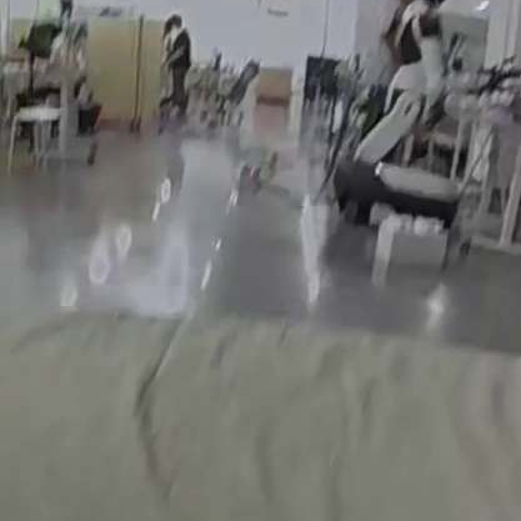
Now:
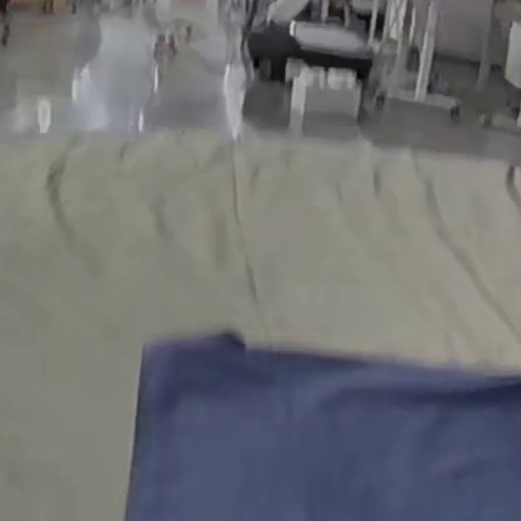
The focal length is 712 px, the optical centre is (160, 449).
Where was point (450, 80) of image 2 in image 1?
out of view
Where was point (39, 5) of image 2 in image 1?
[127, 124]
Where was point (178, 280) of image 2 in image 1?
out of view
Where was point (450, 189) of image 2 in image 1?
out of view
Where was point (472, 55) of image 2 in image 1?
out of view
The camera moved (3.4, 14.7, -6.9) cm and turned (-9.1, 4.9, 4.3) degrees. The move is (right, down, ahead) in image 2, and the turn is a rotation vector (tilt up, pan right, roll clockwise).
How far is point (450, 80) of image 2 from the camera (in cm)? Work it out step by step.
Match in image 1: out of view, so can't triangulate
Estimated depth ~ 414.8 cm
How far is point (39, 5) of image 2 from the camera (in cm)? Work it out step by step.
Match in image 1: (127, 124)
Lens distortion: too large to triangulate
Estimated depth ~ 586.2 cm
